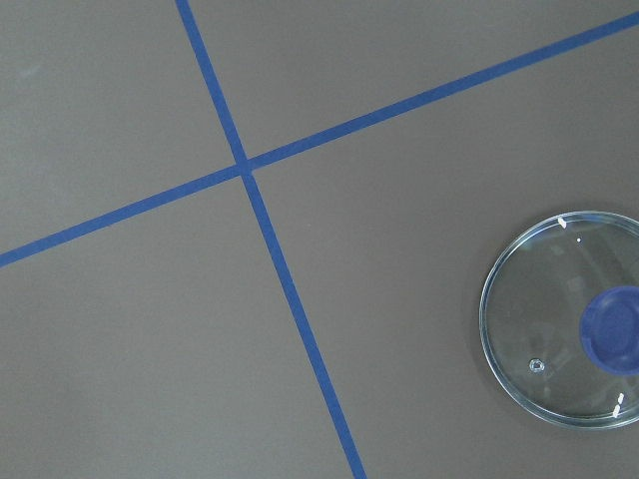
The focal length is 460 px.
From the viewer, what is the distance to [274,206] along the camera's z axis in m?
0.39

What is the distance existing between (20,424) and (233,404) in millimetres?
184

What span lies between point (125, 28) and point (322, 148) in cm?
19.7

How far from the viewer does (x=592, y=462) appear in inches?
14.83

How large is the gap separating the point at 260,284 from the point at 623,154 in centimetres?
31.7

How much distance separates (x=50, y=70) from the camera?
39.5 centimetres

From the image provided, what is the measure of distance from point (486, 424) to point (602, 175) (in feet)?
0.74

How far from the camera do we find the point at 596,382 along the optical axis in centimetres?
37.6

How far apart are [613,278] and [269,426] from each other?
0.31 metres

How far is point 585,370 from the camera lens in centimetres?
37.6

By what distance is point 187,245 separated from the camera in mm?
390

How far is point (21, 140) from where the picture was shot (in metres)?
0.40

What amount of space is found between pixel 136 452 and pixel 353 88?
356 millimetres

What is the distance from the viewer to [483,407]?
0.38 m

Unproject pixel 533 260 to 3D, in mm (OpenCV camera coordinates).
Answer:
(175, 16, 379)

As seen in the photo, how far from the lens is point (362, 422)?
1.259ft

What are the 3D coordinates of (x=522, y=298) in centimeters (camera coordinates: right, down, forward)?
(16.6, 4.7, 37.9)

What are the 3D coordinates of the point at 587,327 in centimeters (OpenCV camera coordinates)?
(18.9, 6.1, 32.7)
